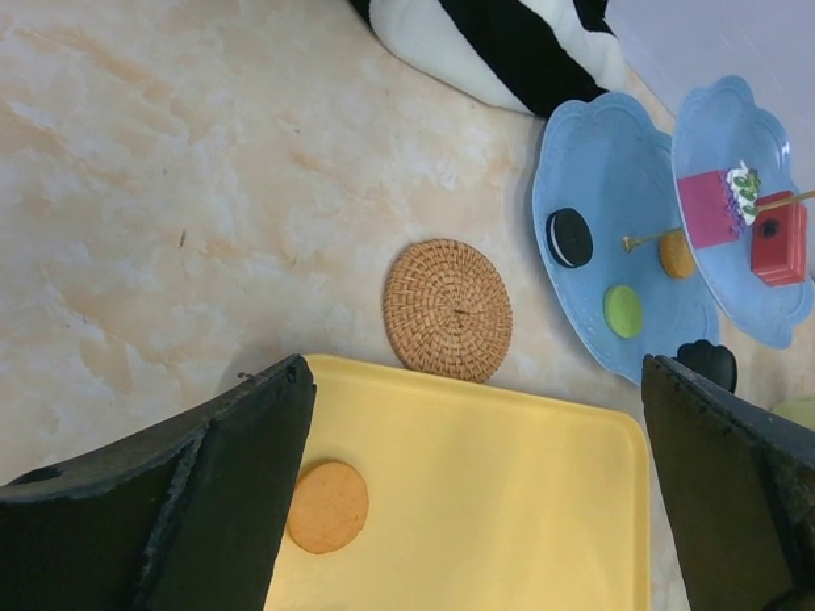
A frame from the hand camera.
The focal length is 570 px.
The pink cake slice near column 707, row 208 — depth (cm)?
35.2 cm

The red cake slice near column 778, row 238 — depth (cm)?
42.0 cm

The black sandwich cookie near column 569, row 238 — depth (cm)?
43.5 cm

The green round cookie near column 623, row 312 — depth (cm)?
46.9 cm

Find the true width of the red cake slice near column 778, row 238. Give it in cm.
3.8 cm

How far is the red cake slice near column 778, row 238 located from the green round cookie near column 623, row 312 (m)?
0.127 m

